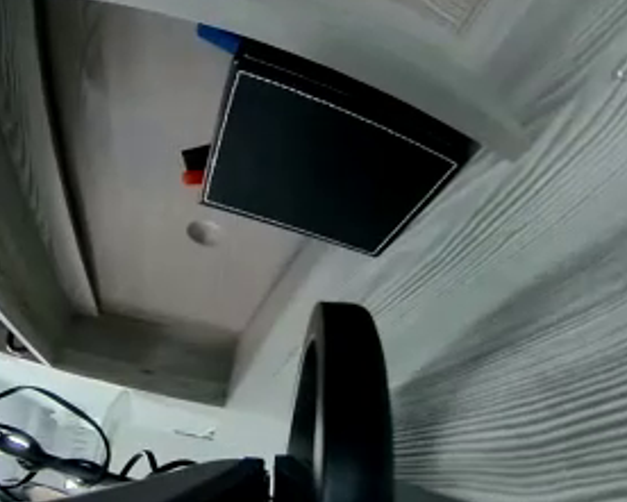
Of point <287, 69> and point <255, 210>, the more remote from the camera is point <255, 210>.
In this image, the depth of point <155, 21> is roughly 8.2 inches.
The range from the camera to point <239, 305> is 20.6 inches.
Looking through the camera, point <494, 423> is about 4.3 inches away.
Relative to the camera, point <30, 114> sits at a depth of 9.4 inches.
